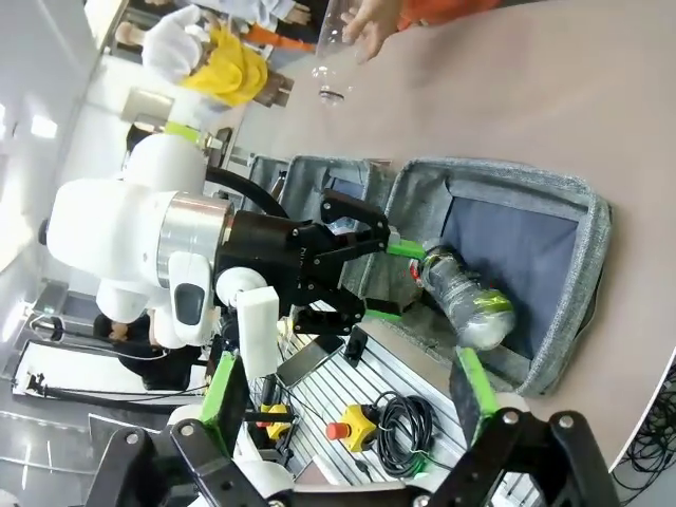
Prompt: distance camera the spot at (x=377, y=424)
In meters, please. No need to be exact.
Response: 0.75 meters.

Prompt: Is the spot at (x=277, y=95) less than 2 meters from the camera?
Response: No.

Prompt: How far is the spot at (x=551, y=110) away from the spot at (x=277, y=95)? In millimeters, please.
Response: 2397 millimeters.

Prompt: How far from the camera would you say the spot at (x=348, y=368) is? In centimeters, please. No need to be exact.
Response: 89 centimeters.

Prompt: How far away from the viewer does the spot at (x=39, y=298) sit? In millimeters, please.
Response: 4125 millimeters.

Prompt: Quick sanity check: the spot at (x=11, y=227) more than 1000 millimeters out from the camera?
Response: Yes.

